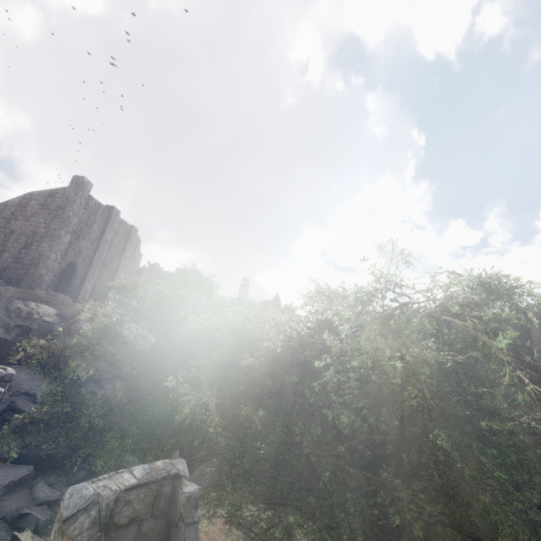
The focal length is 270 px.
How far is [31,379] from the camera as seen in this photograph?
55.6 feet

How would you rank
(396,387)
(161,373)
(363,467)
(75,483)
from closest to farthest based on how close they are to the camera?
(396,387) → (363,467) → (161,373) → (75,483)

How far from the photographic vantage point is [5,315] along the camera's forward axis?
1842 centimetres

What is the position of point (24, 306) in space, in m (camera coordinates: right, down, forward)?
(-17.13, 2.51, 18.88)

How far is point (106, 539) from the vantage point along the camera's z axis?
2.60 m

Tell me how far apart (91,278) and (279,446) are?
30.9 metres

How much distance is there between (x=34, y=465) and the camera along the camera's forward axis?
15.1 m

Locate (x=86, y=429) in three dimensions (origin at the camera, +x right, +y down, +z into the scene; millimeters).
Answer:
(-5820, 5044, 8562)

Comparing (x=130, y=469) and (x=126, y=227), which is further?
(x=126, y=227)

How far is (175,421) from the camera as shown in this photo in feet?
30.3

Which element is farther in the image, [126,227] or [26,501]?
[126,227]

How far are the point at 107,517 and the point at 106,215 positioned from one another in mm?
34456

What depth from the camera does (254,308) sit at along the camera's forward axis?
43.6 ft

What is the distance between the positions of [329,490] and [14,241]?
33.0 meters

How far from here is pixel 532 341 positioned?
35.6ft

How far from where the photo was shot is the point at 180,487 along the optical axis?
3.11 meters

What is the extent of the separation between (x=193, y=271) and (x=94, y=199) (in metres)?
25.6

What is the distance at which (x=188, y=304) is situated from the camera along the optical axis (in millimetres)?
11203

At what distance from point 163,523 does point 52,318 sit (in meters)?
22.1

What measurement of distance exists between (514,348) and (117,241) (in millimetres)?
37364

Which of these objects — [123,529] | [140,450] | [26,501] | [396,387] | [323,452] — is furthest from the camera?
[26,501]

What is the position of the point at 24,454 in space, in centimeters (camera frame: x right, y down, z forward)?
(-1323, 990, 1457)

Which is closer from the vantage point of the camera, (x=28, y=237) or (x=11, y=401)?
(x=11, y=401)
